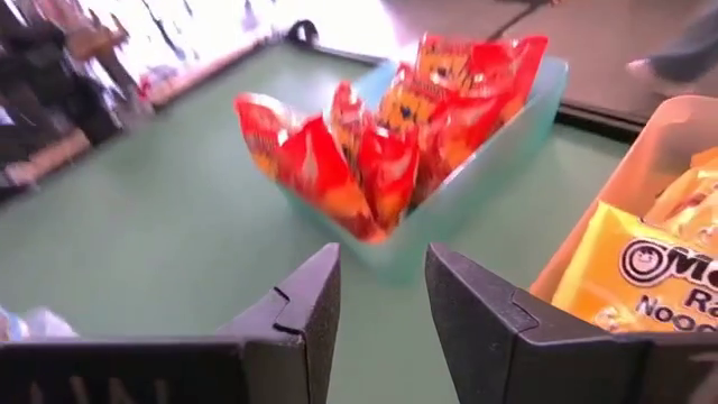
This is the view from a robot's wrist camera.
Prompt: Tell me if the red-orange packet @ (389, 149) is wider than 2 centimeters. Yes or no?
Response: yes

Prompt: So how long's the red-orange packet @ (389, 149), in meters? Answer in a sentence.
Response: From one end to the other, the red-orange packet @ (389, 149) is roughly 0.073 meters.

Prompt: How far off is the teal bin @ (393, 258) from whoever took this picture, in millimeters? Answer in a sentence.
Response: Along the camera's viewing axis, the teal bin @ (393, 258) is 283 millimeters out.

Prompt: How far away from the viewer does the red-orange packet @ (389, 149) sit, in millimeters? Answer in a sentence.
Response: The red-orange packet @ (389, 149) has a depth from the camera of 297 millimeters.

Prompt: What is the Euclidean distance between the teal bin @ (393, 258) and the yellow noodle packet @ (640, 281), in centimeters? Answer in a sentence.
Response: The segment joining the teal bin @ (393, 258) and the yellow noodle packet @ (640, 281) has a length of 15.6 centimeters.

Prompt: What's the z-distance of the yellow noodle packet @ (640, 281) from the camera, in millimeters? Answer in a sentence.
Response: The yellow noodle packet @ (640, 281) lies at roughly 164 millimeters from the camera.

